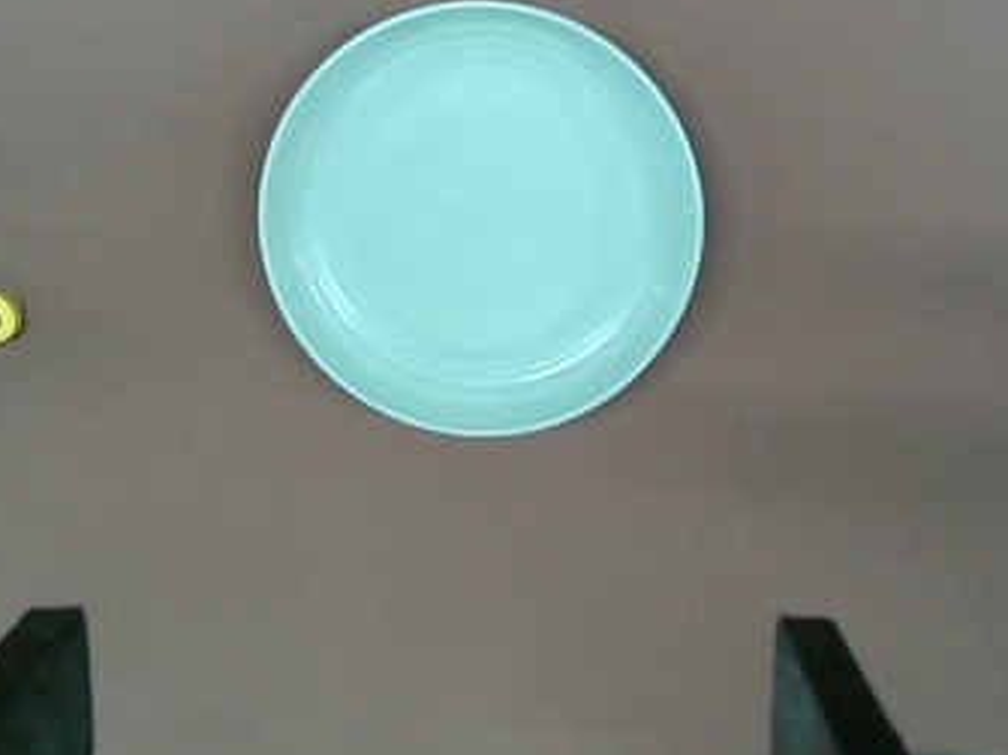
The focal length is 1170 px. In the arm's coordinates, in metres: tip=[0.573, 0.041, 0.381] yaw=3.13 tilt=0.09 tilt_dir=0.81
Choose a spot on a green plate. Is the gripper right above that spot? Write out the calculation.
Green plate: at (482, 206)
Where the gripper would land: (535, 200)
Error right in the picture ≈ -0.024 m
Error up in the picture ≈ -0.002 m
Picture right, in the arm's axes = (cos(yaw), sin(yaw)) = (cos(3.13), sin(3.13)) = (-1.000, 0.012)
Picture up, in the arm's axes = (-sin(yaw), cos(yaw)) = (-0.012, -1.000)
Move = error right * picture right + error up * picture up = -0.024 * (-1.000, 0.012) + (-0.002) * (-0.012, -1.000) = (0.024, 0.002) m
New position = tip + move = (0.573, 0.041) + (0.024, 0.002) = (0.597, 0.043) m
Distance to move = sqrt(0.024^2 + 0.002^2) = 0.024 m
Lined up (within 0.02 m)? 0.024 >= 0.02, so no
